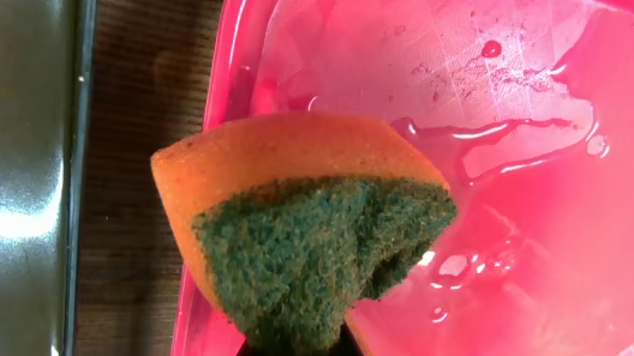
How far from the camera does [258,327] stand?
6.8 centimetres

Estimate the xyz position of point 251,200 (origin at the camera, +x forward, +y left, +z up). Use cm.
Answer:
(6.7, 1.1, -0.4)

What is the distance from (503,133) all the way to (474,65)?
33mm

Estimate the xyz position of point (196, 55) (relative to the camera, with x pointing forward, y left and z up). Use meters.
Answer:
(0.094, 0.029, 0.030)

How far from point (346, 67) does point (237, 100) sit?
0.104ft

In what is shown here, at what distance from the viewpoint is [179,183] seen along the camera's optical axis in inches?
2.90

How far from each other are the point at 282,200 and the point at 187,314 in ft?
0.279

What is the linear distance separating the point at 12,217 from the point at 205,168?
63 millimetres

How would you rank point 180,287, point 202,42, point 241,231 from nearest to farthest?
point 241,231 < point 202,42 < point 180,287

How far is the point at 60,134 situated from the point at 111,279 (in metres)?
0.048

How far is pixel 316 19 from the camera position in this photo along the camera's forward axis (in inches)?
3.95

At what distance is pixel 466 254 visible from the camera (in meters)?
0.169

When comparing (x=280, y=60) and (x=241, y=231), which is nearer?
(x=241, y=231)

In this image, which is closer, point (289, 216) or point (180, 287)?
point (289, 216)

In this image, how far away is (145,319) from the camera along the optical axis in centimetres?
12.6

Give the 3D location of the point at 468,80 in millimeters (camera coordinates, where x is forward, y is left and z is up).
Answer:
(126, -48, 31)

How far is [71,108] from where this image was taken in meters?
0.090

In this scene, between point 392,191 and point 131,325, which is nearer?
point 392,191

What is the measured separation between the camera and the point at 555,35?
13.1 centimetres

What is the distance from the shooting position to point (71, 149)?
0.094m

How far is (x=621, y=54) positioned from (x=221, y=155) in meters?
0.154

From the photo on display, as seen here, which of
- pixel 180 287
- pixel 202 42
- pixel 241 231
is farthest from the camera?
pixel 180 287

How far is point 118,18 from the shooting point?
8.5 cm
